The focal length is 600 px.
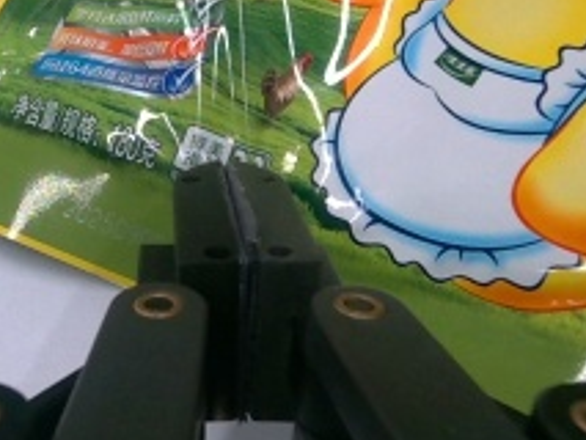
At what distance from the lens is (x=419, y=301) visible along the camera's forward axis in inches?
3.87

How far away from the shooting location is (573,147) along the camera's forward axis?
108 mm

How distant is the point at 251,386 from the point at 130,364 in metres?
0.024

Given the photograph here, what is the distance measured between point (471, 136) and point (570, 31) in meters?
0.027

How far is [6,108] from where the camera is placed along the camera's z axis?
0.111 m

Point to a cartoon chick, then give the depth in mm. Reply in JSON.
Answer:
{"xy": [513, 133], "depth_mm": 108}

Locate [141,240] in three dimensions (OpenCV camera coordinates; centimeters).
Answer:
(-2.7, 0.4, 10.3)

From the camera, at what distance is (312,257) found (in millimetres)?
78

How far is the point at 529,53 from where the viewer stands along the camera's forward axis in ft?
0.367

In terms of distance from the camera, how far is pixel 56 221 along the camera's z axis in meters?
0.107

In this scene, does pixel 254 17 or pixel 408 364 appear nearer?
pixel 408 364

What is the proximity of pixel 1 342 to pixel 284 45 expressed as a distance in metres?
0.076

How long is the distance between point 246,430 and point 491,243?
50 millimetres

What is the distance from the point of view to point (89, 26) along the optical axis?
116 millimetres

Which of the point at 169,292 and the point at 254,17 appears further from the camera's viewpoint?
the point at 254,17

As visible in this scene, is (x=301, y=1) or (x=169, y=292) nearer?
(x=169, y=292)

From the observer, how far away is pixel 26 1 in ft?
0.406

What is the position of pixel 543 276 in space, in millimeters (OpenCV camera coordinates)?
(38, 9, 101)
